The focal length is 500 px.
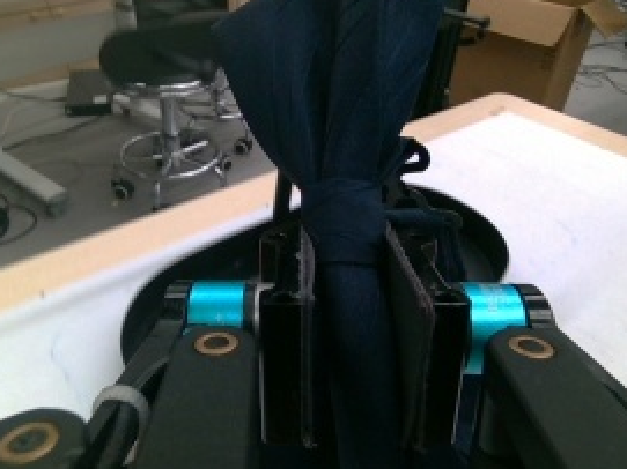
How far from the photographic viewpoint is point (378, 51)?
0.094 metres

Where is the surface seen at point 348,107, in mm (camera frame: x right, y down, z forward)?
(7, -24, 96)

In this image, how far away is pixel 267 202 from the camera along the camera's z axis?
484 millimetres

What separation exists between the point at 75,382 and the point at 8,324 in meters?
0.074

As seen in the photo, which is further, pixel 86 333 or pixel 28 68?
pixel 28 68

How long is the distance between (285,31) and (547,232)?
43.4 centimetres

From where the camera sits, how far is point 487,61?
2.102 meters

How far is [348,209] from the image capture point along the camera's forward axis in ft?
0.308

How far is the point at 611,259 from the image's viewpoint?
44.3 centimetres

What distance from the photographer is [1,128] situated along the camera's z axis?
1925mm

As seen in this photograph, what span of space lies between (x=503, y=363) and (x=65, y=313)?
0.333 meters

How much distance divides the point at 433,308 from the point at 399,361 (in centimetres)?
1.5

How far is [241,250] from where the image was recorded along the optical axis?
378 millimetres

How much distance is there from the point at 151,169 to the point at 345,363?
174.8 cm

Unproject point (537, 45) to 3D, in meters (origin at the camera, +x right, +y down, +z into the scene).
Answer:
(0.852, -0.722, 1.943)

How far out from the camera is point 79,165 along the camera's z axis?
68.52 inches

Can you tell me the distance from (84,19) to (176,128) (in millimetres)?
594

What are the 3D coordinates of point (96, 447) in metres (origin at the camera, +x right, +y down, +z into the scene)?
(-0.024, 0.023, 0.054)

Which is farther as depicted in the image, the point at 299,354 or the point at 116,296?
the point at 116,296

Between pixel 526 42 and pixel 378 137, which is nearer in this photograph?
pixel 378 137

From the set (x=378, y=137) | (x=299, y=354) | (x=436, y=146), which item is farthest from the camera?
(x=436, y=146)

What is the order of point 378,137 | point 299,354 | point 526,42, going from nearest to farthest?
point 299,354 < point 378,137 < point 526,42

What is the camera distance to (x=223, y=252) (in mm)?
366
